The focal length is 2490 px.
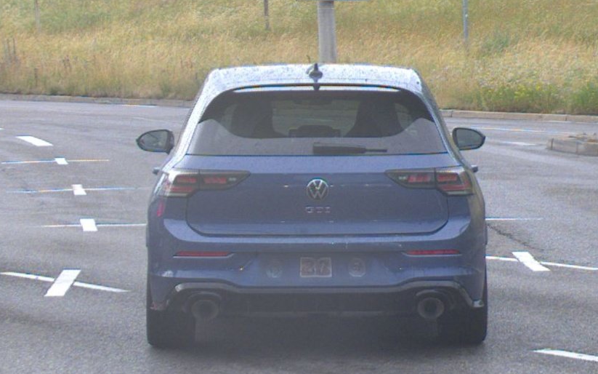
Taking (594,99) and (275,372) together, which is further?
(594,99)

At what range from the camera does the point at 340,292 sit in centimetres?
1174

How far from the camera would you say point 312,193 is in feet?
38.7

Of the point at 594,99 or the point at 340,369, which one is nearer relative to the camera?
the point at 340,369

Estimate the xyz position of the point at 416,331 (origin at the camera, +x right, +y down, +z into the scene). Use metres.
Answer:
(0.56, 0.69, 11.96)

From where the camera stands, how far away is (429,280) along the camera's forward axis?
11.8 meters

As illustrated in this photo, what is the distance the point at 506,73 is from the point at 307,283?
38.0m

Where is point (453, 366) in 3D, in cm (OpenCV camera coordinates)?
(76, 88, 1234)

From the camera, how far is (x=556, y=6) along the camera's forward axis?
7090 centimetres

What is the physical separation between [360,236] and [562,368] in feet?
4.10

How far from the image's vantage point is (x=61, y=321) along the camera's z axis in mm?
14425

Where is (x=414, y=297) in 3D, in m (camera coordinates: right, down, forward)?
(0.54, 0.52, 11.76)

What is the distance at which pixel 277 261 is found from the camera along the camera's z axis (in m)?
11.8

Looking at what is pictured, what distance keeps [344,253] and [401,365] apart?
2.71 ft

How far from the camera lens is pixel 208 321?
38.9 ft

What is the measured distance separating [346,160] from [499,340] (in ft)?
3.89

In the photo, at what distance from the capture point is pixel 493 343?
12.2m

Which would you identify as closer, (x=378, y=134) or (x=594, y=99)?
(x=378, y=134)

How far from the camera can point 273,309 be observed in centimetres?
1174

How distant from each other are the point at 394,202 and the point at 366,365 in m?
0.93

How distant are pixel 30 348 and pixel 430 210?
2.61m
